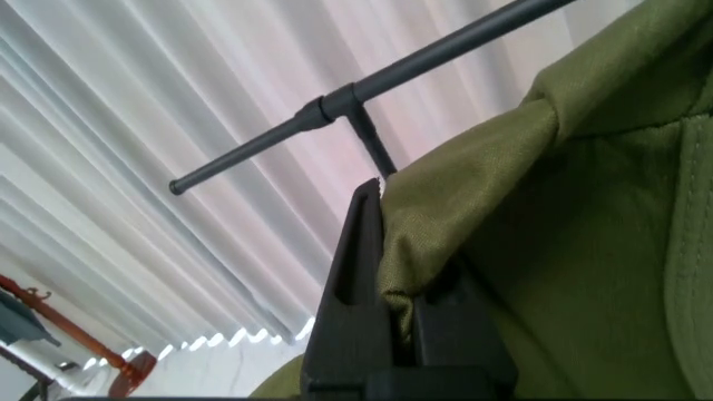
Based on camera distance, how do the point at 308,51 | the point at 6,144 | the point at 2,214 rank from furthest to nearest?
the point at 2,214, the point at 6,144, the point at 308,51

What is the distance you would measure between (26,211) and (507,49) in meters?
2.065

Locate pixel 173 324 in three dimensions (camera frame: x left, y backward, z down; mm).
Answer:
(1111, -2188, 748)

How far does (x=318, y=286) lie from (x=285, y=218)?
409mm

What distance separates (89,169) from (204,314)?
1.028 m

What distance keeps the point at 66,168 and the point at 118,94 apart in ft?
1.564

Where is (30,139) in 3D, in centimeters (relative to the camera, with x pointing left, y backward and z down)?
(121.7, -133.5, -23.6)

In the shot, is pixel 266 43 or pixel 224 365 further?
pixel 224 365

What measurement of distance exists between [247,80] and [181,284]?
50.67 inches

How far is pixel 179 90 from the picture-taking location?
1166 mm

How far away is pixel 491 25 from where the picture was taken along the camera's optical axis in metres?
0.341

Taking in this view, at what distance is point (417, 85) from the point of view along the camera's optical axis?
1.041 meters

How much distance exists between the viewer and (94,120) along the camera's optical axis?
1.263m

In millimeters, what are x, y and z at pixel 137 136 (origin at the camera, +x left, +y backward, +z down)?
(797, -1310, -243)

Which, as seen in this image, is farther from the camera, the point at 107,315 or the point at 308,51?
the point at 107,315

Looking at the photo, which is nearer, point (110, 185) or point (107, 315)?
point (110, 185)

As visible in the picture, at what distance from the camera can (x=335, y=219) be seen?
1470mm

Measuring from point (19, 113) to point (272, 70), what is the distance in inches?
38.02

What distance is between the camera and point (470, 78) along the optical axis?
0.998 metres

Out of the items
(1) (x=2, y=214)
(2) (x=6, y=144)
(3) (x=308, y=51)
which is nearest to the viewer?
(3) (x=308, y=51)

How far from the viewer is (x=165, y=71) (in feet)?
3.699

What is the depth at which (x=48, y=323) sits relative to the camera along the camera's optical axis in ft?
7.099

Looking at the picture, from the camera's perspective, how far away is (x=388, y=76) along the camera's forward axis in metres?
0.396
